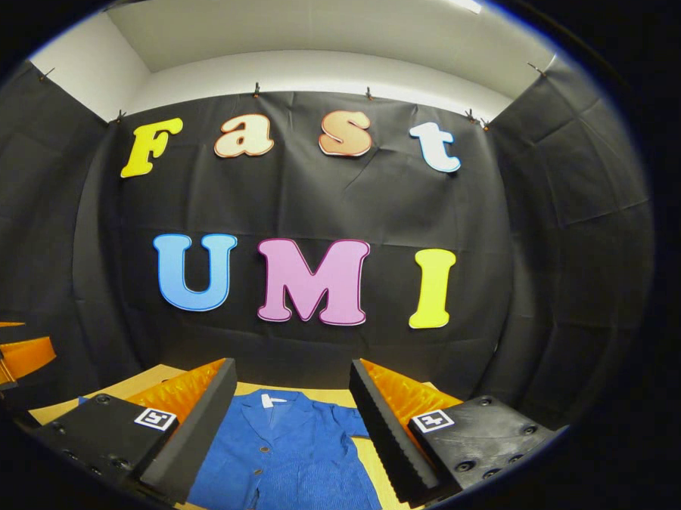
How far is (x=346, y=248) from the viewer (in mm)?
767

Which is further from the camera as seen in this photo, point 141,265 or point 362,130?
point 362,130

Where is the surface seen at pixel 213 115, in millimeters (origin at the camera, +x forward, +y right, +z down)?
(733, -488, -672)

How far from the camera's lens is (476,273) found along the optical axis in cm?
82.3

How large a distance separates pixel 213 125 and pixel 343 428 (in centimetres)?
128.0

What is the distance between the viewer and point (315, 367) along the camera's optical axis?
0.760 m

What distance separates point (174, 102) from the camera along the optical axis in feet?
2.620

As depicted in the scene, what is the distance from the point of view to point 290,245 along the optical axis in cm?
75.0

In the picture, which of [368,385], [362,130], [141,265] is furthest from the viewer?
[362,130]

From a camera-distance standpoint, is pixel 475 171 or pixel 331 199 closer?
pixel 331 199

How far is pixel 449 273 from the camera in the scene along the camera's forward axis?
0.810m

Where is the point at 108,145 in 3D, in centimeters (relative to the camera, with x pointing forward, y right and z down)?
(59.9, -104.5, -61.1)

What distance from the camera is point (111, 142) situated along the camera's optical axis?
0.611 m

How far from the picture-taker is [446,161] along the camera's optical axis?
87.4cm

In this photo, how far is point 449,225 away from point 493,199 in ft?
1.052

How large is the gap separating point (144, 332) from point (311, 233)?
82.3 centimetres

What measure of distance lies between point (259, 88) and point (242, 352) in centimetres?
131.1

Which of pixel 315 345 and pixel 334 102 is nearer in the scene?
pixel 315 345

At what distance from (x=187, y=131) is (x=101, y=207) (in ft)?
1.735

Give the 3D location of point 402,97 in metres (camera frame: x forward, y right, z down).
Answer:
(0.980, 0.384, -0.924)

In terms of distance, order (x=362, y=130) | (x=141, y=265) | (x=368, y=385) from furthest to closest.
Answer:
1. (x=362, y=130)
2. (x=141, y=265)
3. (x=368, y=385)

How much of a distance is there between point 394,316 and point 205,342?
0.685 m

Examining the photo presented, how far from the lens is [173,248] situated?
0.693 meters
